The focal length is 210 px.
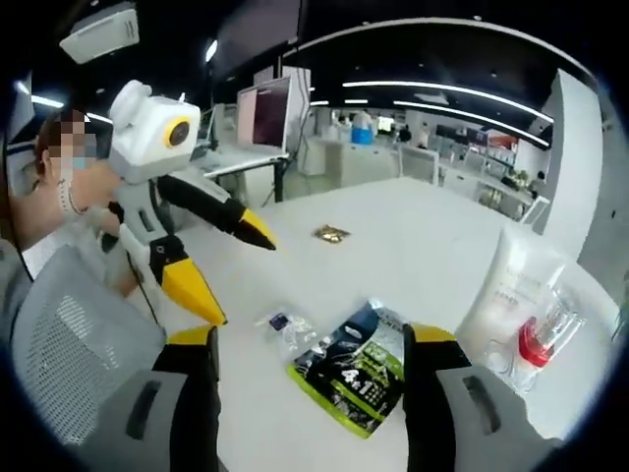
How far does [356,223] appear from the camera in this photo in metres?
0.500

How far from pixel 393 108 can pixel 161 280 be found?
5.393 meters

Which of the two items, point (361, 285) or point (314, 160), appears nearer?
point (361, 285)

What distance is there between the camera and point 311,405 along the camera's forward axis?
0.508 feet

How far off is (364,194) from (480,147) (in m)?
4.581

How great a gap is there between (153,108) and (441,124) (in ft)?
17.491

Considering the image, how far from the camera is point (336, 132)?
9.956ft

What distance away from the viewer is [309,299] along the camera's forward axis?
28.6cm

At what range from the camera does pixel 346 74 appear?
3.758 m

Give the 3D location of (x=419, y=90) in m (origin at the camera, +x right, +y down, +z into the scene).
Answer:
(2.529, -3.415, 3.494)

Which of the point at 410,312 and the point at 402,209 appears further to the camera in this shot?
the point at 402,209

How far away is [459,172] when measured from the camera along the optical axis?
173.3 centimetres

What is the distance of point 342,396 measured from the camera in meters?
0.161

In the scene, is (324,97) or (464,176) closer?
(464,176)

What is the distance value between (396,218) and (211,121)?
127.1cm

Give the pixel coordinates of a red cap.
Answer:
[539,339]

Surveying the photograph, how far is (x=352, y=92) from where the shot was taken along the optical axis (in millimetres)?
4065

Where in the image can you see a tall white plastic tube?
(506, 290)

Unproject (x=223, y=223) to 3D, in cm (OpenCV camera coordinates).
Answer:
(-8.6, -1.3, 19.4)
